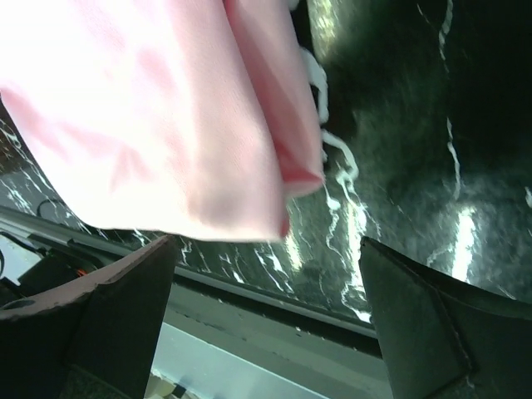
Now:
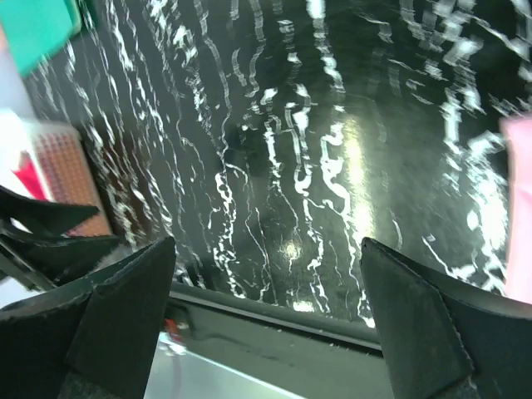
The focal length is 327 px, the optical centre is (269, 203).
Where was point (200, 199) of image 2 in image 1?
hidden
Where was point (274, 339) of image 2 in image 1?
[217, 309]
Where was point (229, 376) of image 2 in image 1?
[172, 332]
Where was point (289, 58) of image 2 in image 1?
out of view
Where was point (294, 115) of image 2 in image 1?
out of view
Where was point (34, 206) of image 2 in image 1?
out of view
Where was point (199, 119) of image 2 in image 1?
out of view
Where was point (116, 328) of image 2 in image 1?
on the gripper
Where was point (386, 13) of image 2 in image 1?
out of view
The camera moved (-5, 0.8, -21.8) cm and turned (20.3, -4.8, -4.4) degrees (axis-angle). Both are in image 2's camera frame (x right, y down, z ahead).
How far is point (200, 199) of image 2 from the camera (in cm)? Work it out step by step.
Same point in image 1: hidden, so can't triangulate
Depth: about 49.4 cm
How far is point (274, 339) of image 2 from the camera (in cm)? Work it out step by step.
Same point in image 1: (217, 309)
Lens distortion: small
With the camera's turn undone = (217, 309) rotated by (-20.3, 4.8, 4.4) degrees = (223, 454)
Parallax in y = 454 - 339 = 115 px
Pixels from centre = 454 - 203 = 251 px
Depth = (focal length * move down - pixels from centre * move ahead) / parallax = (327 * 0.8 - 251 * (-21.8)) / 115 = (261.6 - (-5471.8)) / 115 = 5733.4 / 115 = 49.9 cm
